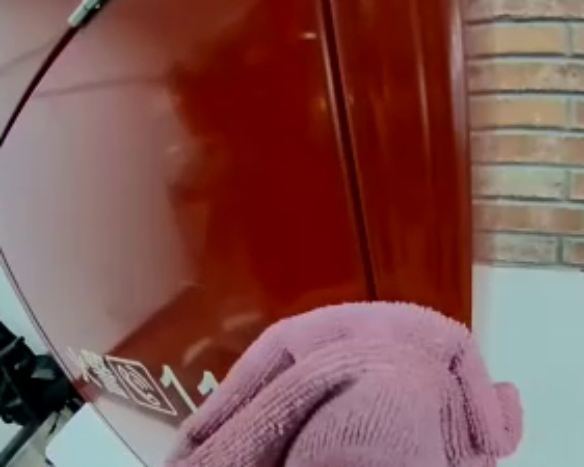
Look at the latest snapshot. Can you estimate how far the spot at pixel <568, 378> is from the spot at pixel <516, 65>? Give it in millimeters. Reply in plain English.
The 3D distance between the spot at pixel <516, 65> and the spot at pixel <568, 378> comes to 458 millimeters.
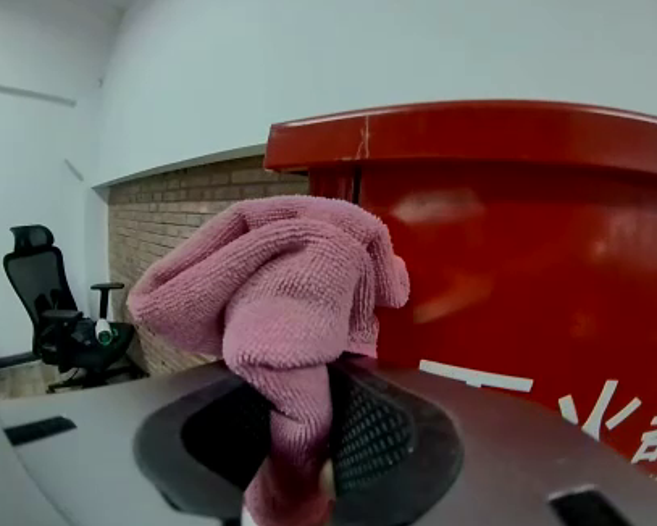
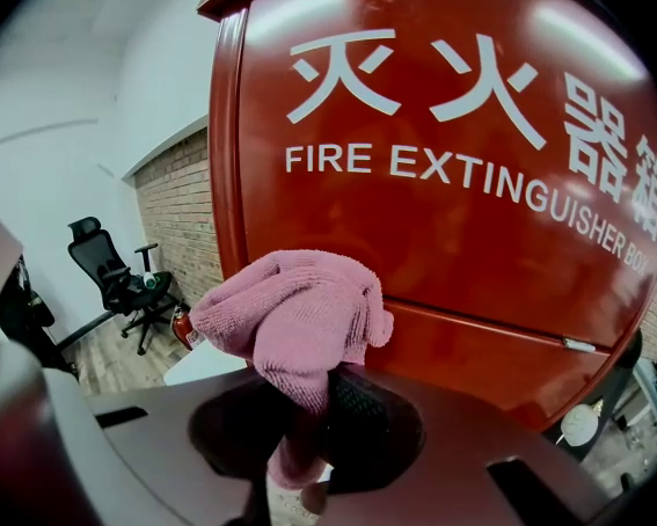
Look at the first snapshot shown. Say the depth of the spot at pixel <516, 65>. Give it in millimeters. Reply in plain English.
From the lens, the spot at pixel <516, 65> is about 403 millimeters away.
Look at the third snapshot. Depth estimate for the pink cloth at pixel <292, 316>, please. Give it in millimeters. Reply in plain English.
The depth at the pink cloth at pixel <292, 316> is 73 millimeters.
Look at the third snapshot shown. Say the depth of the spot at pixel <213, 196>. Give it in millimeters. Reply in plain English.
The distance from the camera to the spot at pixel <213, 196> comes out to 93 millimeters.
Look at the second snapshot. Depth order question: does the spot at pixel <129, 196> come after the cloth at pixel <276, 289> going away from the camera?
Yes
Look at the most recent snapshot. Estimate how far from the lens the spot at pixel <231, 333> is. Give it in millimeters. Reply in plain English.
The spot at pixel <231, 333> is at a depth of 73 millimeters.
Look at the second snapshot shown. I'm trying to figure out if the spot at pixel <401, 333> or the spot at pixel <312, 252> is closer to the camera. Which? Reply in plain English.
Of the spot at pixel <312, 252> and the spot at pixel <401, 333>, the one nearer the lens is the spot at pixel <312, 252>.
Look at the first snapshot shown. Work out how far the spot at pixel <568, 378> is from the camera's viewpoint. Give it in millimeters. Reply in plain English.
The distance from the camera to the spot at pixel <568, 378> is 220 millimeters.
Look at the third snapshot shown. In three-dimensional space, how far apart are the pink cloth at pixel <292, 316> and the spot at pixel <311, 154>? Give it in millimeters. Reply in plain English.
Going straight from the pink cloth at pixel <292, 316> to the spot at pixel <311, 154> covers 69 millimeters.
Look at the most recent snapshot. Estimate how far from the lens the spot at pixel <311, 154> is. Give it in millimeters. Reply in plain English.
Along the camera's viewing axis, the spot at pixel <311, 154> is 67 millimeters out.
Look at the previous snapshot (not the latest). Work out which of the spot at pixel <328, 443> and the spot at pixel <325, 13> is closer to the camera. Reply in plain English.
Weighing the spot at pixel <328, 443> against the spot at pixel <325, 13> for camera distance, the nearer is the spot at pixel <328, 443>.
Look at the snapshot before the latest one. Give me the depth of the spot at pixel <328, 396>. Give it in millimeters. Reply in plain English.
The spot at pixel <328, 396> sits 85 millimeters from the camera.
